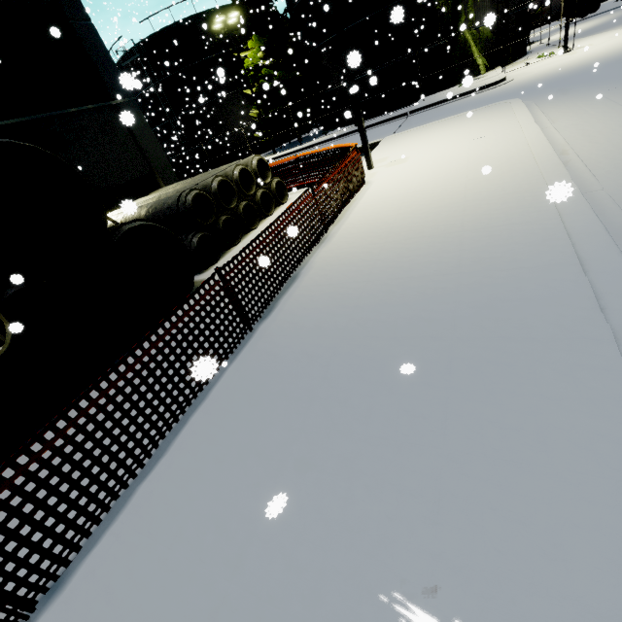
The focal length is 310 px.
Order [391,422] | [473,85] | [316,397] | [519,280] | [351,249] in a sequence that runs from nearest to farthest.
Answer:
[391,422] → [316,397] → [519,280] → [351,249] → [473,85]

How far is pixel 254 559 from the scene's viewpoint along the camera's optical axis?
220cm

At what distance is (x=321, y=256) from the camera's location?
6.08m

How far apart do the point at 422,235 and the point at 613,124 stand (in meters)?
6.21

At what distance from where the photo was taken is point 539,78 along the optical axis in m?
15.3

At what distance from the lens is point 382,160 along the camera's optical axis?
1105 cm

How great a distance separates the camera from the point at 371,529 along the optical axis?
83.0 inches

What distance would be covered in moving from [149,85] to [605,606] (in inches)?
1637

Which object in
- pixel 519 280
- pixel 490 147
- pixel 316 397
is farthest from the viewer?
pixel 490 147

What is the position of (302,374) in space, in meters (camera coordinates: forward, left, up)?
(3.54, 0.09, -0.72)

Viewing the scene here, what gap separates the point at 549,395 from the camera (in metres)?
2.43

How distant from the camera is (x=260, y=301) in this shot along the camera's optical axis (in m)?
4.87

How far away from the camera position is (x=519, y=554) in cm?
176

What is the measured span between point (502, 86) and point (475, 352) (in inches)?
831

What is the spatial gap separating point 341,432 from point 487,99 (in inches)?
751

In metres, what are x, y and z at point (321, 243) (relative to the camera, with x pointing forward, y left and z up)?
(6.64, -0.22, 1.44)

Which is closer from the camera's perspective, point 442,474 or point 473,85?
point 442,474

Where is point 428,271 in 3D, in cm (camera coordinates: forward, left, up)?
(438, -165, 55)

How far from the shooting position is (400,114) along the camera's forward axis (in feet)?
66.2

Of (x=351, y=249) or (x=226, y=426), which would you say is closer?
(x=226, y=426)

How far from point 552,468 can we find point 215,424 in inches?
116

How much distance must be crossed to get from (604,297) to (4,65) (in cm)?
1541

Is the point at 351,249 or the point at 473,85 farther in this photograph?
the point at 473,85
